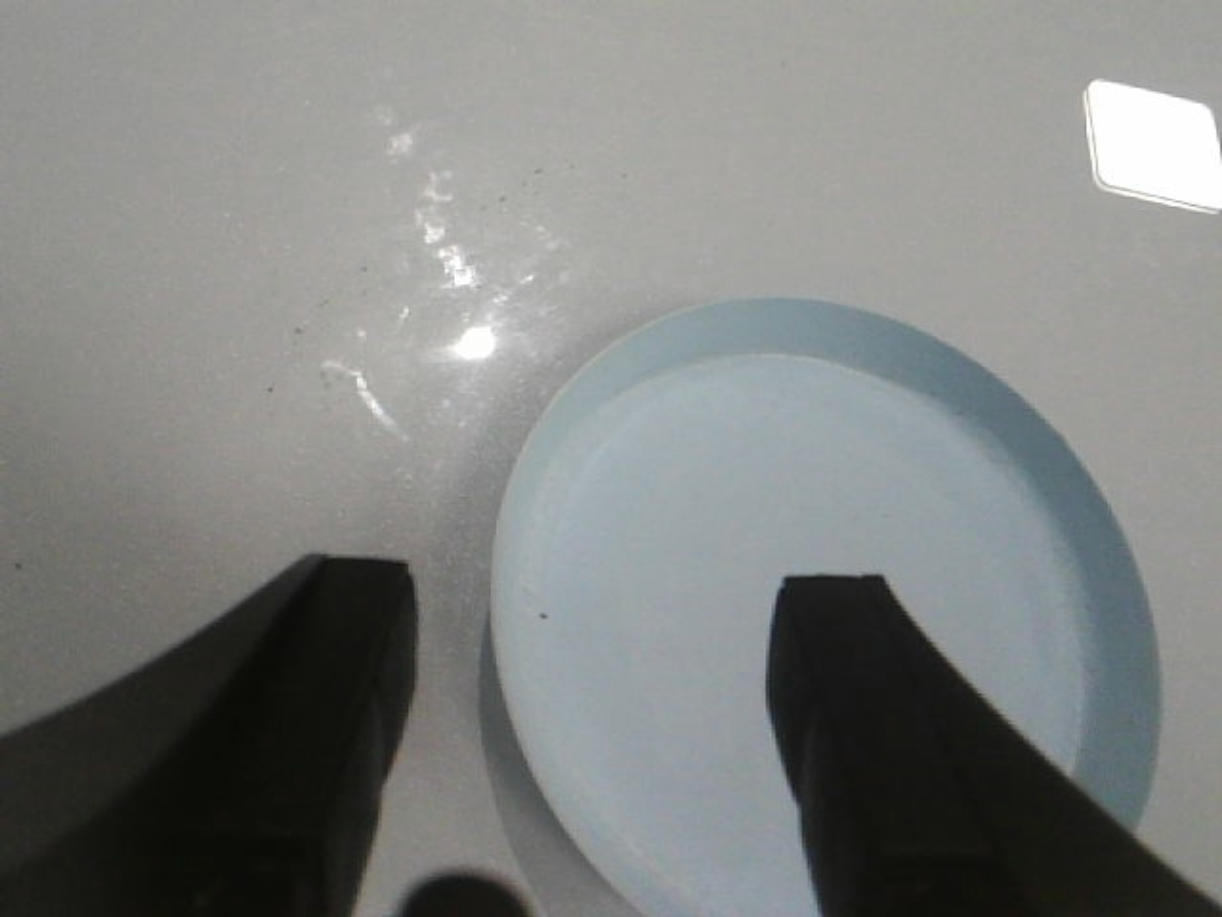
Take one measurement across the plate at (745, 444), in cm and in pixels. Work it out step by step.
True size ≈ 19.0 cm
Edges: (502, 682), (1109, 510)
Apparent size = √((1109 - 502)² + (682 - 510)²) = 631 px
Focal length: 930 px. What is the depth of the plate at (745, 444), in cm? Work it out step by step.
Distance from the camera = focal length × true size / apparent size = 930 × 19.0 / 631 = 28.0 cm
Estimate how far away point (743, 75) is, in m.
0.36
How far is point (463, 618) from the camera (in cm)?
25.2
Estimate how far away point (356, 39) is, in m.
0.34
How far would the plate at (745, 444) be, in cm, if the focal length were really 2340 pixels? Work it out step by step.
Distance from the camera = focal length × true size / apparent size = 2340 × 19.0 / 631 = 70.5 cm
